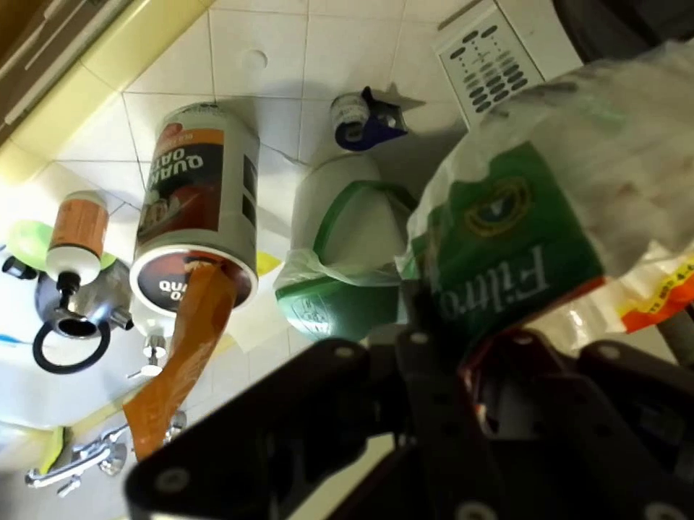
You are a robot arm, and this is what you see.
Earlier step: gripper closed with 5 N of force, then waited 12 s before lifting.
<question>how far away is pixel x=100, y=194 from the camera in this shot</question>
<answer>0.759 meters or so.</answer>
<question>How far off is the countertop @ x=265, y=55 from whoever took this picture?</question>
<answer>Estimated at 0.627 meters.</answer>
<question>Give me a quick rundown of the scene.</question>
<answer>It's a cluttered kitchen counter with pale tiles and yellow trim, seen upside down from the wrist cam. There's a cylindrical oats canister, a bottle with an orange label, a couple of plastic packages and a keypad appliance, with a chrome faucet at the lower left. The dark gripper fills the lower right, right up against a clear bag with a green label.</answer>
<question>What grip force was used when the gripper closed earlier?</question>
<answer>5 N</answer>
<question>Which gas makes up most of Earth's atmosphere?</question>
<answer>Nitrogen</answer>
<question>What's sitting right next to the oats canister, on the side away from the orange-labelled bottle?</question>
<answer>A white and green plastic package is next to it on that side.</answer>
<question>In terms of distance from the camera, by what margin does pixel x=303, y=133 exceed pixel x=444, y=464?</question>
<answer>It's 0.645 meters deeper.</answer>
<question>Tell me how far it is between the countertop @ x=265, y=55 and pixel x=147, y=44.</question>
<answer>roughly 0.132 meters</answer>
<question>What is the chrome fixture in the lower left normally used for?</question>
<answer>It's a faucet, used for running water into the sink.</answer>
